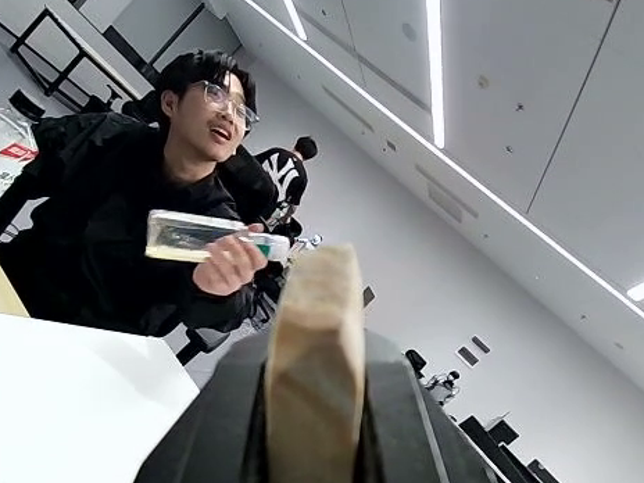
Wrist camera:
Estimate the camera's range to pixel (135,437). Report lengths in cm.
Answer:
45.4cm
How far off is pixel (279,473) from pixel (135,437)? Report lengths in cm.
Answer:
48.5cm
Is it pixel (279,473) or pixel (39,415) that's farther from the camera?
Answer:
pixel (39,415)
Quick one: pixel (397,390) or pixel (57,154), which is farther out from the camera?
Answer:
pixel (57,154)
Find which of pixel (15,393) and pixel (120,333) lies farther from the camera.
Answer:
pixel (120,333)
dist pixel (57,154) to pixel (15,393)? Report lengths in cm.
Answer:
65.9cm
